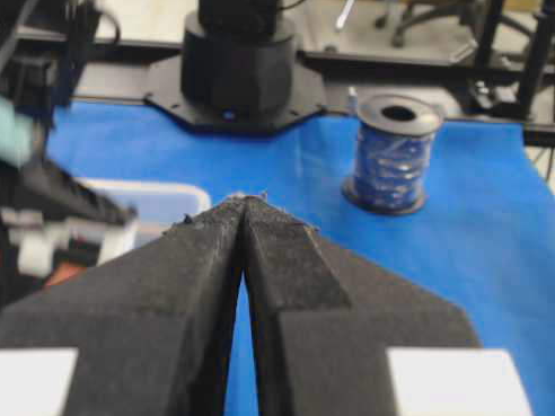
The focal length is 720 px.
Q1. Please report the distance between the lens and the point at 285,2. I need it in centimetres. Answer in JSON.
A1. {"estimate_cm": 69.1}

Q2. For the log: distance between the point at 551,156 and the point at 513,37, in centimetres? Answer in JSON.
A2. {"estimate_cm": 221.8}

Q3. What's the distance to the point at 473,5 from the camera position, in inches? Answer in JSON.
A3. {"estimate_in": 112.1}

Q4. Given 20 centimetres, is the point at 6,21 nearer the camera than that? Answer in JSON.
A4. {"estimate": false}

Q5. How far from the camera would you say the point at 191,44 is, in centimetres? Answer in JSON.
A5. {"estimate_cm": 68.1}

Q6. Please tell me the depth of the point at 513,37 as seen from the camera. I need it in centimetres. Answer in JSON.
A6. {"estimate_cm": 282.4}

